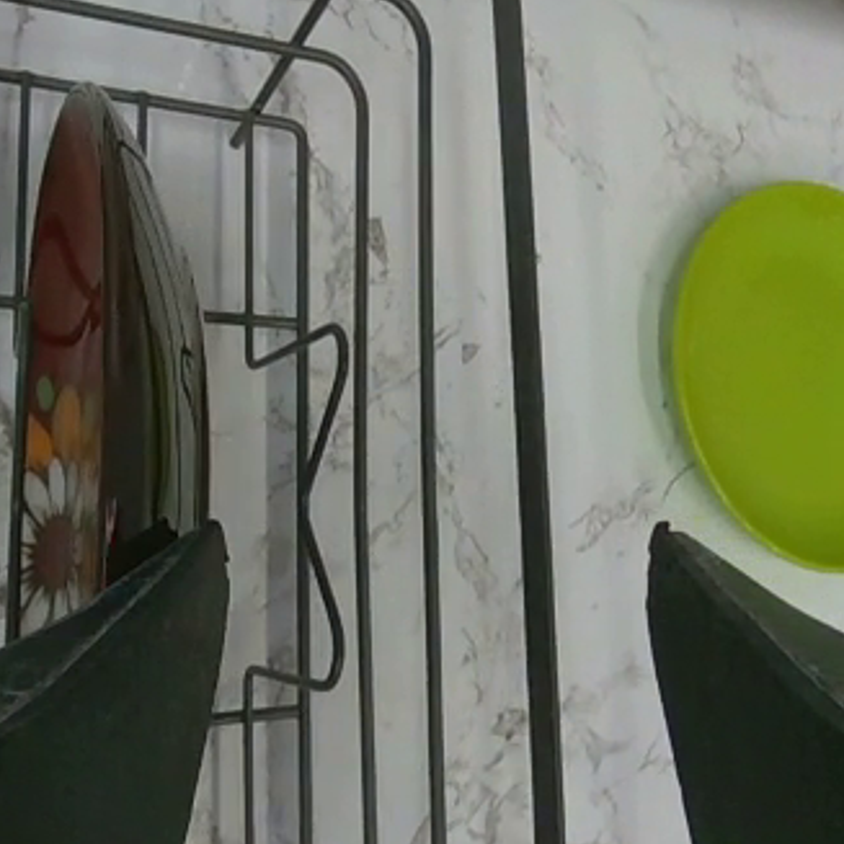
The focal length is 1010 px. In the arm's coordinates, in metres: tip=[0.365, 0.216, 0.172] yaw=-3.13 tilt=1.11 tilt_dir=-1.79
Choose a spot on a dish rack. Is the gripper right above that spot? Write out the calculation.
Dish rack: at (277, 336)
Where the gripper would land: (211, 584)
Gap right in the picture ≈ 0.017 m
Gap up in the picture ≈ 0.075 m
Picture right, in the arm's axes = (cos(yaw), sin(yaw)) = (cos(-3.13), sin(-3.13)) = (-1.000, -0.012)
Picture up, in the arm's axes = (-sin(yaw), cos(yaw)) = (0.012, -1.000)
Move = gap right × picture right + gap up × picture up = 0.017 × (-1.000, -0.012) + 0.075 × (0.012, -1.000) = (-0.016, -0.075) m
Target = tip + move = (0.365, 0.216) + (-0.016, -0.075) = (0.349, 0.141) m
Distance to move = √((-0.016)² + (-0.075)²) = 0.077 m
Lined up (within 0.02 m)? 0.077 ≥ 0.02, so no
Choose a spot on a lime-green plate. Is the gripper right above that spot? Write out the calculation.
Lime-green plate: at (822, 385)
Where the gripper would land: (211, 584)
Gap right in the picture ≈ 0.234 m
Gap up in the picture ≈ 0.077 m
Picture right, in the arm's axes = (cos(yaw), sin(yaw)) = (cos(-3.13), sin(-3.13)) = (-1.000, -0.012)
Picture up, in the arm's axes = (-sin(yaw), cos(yaw)) = (0.012, -1.000)
Move = gap right × picture right + gap up × picture up = 0.234 × (-1.000, -0.012) + 0.077 × (0.012, -1.000) = (-0.233, -0.080) m
Target = tip + move = (0.365, 0.216) + (-0.233, -0.080) = (0.132, 0.136) m
Distance to move = √((-0.233)² + (-0.080)²) = 0.246 m
Lined up (within 0.02 m)? 0.246 ≥ 0.02, so no
